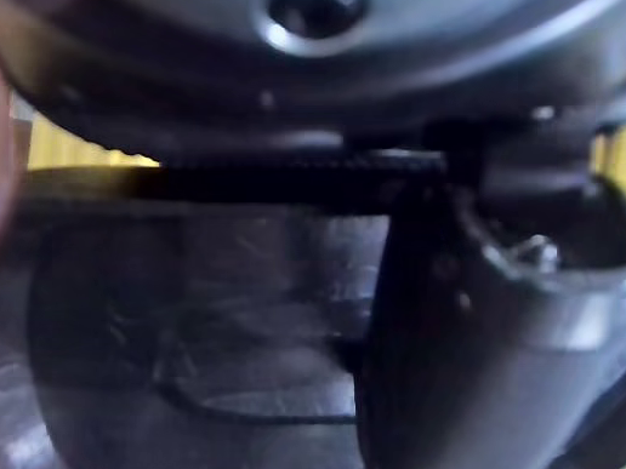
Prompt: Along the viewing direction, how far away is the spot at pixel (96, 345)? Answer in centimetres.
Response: 9.3

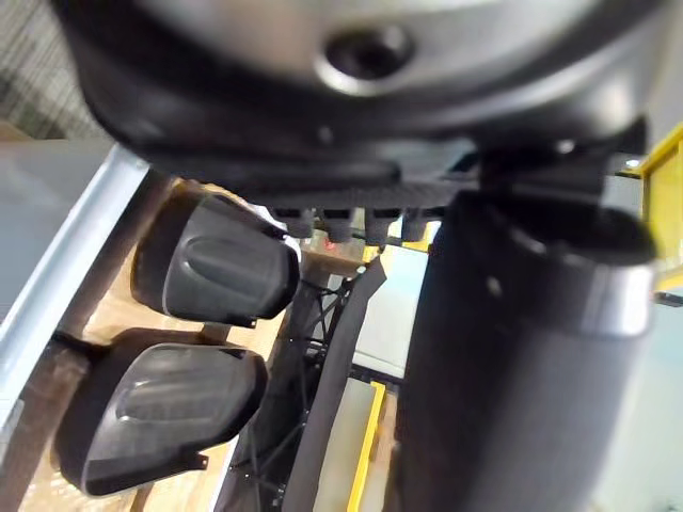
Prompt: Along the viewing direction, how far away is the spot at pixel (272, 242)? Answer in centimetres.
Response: 52.3

